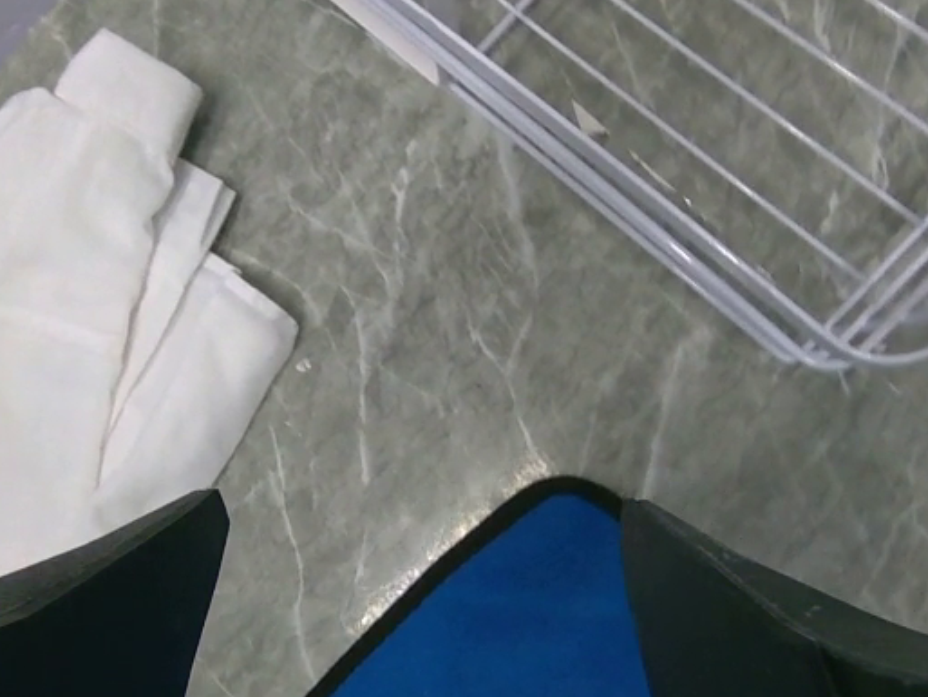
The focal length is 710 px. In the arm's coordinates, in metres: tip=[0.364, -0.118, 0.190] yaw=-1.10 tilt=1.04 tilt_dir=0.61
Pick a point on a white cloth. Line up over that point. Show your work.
White cloth: pixel (35, 314)
Going straight down, the gripper lands at: (524, 523)
Offset right in the image ≈ -0.245 m
Offset up in the image ≈ 0.102 m
Image right, in the arm's axes = (cos(yaw), sin(yaw)) = (cos(-1.10), sin(-1.10)) = (0.454, -0.891)
Image up, in the arm's axes = (-sin(yaw), cos(yaw)) = (0.891, 0.454)
Move = offset right × image right + offset up × image up = -0.245 × (0.454, -0.891) + 0.102 × (0.891, 0.454) = (-0.020, 0.265) m
Goal = tip + move = (0.364, -0.118) + (-0.020, 0.265) = (0.344, 0.147) m
Length of the move = √((-0.020)² + 0.265²) = 0.266 m
Lined up to begin with (within 0.02 m)? 0.266 ≥ 0.02, so no
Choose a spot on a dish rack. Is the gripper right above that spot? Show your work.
Dish rack: pixel (814, 152)
Going straight down, the gripper lands at: (524, 523)
Offset right in the image ≈ 0.127 m
Offset up in the image ≈ 0.160 m
Image right, in the arm's axes = (cos(yaw), sin(yaw)) = (cos(-1.10), sin(-1.10)) = (0.454, -0.891)
Image up, in the arm's axes = (-sin(yaw), cos(yaw)) = (0.891, 0.454)
Move = offset right × image right + offset up × image up = 0.127 × (0.454, -0.891) + 0.160 × (0.891, 0.454) = (0.200, -0.041) m
Goal = tip + move = (0.364, -0.118) + (0.200, -0.041) = (0.564, -0.159) m
Length of the move = √(0.200² + (-0.041)²) = 0.204 m
Lined up (within 0.02 m)? 0.204 ≥ 0.02, so no
